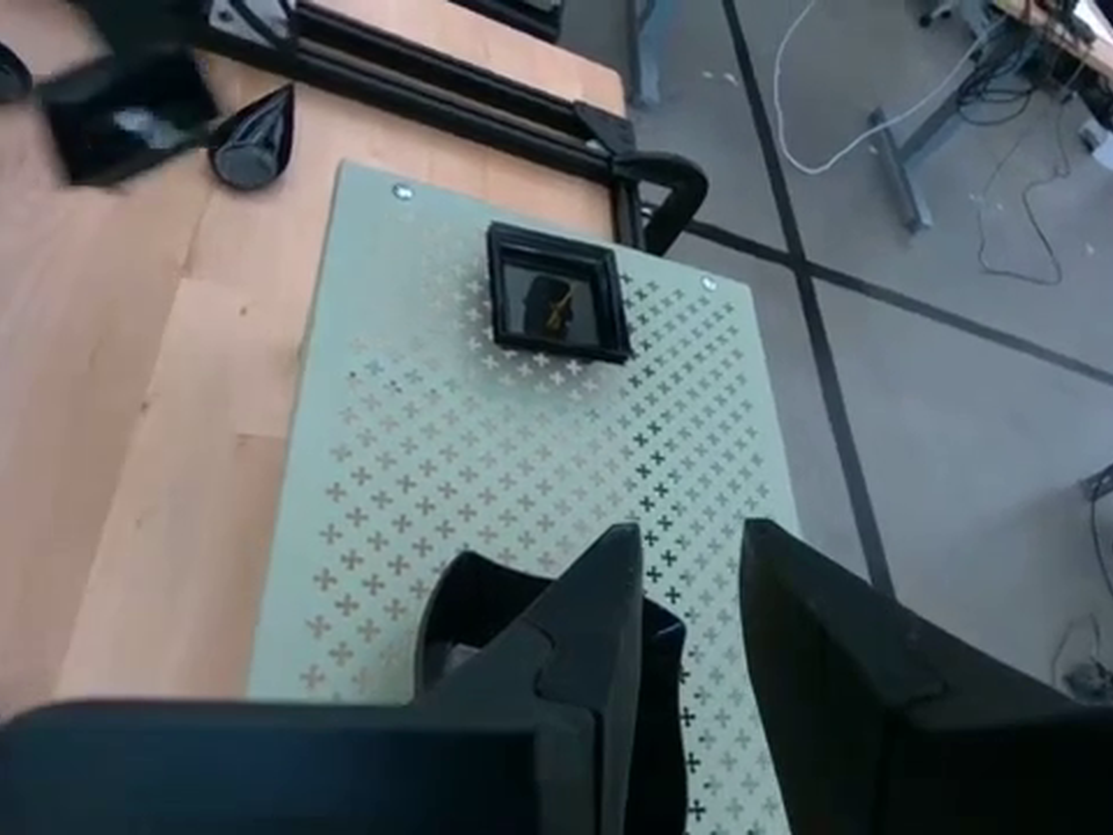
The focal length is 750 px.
**Question:** I want to know how far the square glossy black mini plate at 553,274 is from the camera. Measure in mm. Just the number.
**Answer:** 350

**Question:** Test: the square glossy black mini plate at 553,274 width greater than 38 mm? Reply YES or NO.
**Answer:** YES.

